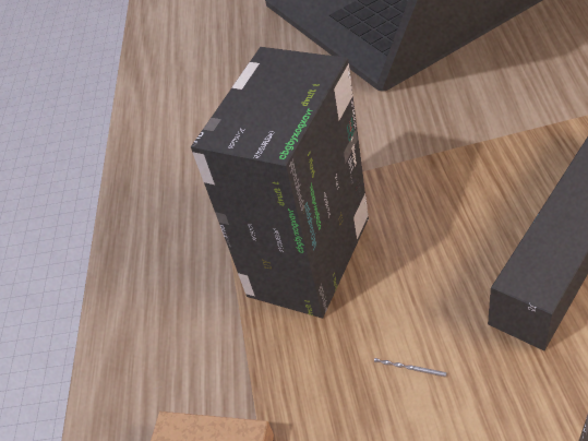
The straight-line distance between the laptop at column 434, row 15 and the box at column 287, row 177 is 0.266 m.
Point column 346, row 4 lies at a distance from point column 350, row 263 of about 0.343 m.
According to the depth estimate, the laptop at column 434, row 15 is 0.596 m from the camera.
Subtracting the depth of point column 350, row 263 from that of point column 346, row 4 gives 0.214 m.
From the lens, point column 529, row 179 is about 0.580 m away.
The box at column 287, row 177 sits 0.411 m from the camera.
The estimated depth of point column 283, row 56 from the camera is 0.470 m.
